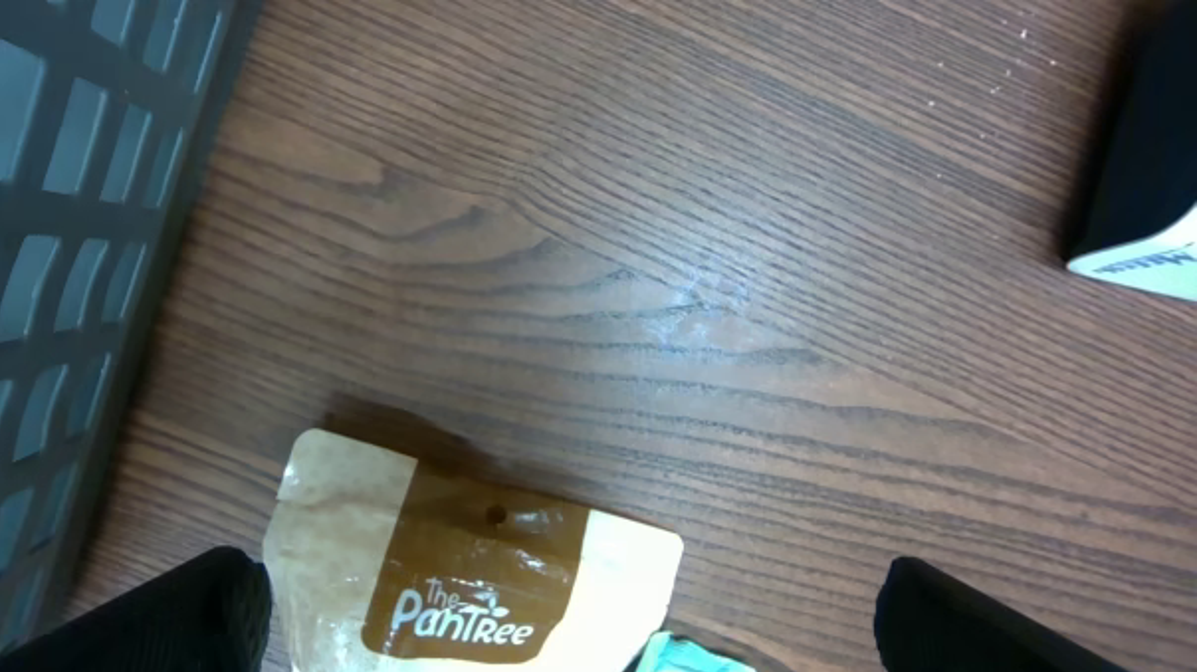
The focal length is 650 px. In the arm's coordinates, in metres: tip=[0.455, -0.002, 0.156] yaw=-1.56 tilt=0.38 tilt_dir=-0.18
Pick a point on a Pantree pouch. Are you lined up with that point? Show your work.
Pantree pouch: pixel (472, 593)
Spot straight below the gripper: (531, 410)
Gap right in the picture ~ -0.021 m
Gap up in the picture ~ -0.061 m
Picture right, in the arm's axes = (cos(yaw), sin(yaw)) = (cos(-1.56), sin(-1.56)) = (0.011, -1.000)
Picture up, in the arm's axes = (-sin(yaw), cos(yaw)) = (1.000, 0.011)
Move = gap right * picture right + gap up * picture up = -0.021 * (0.011, -1.000) + (-0.061) * (1.000, 0.011) = (-0.061, 0.020) m
Target = tip + move = (0.455, -0.002) + (-0.061, 0.020) = (0.394, 0.018) m
Distance to move = sqrt((-0.061)**2 + 0.020**2) = 0.064 m
Lined up (within 0.02 m)? 0.064 >= 0.02, so no
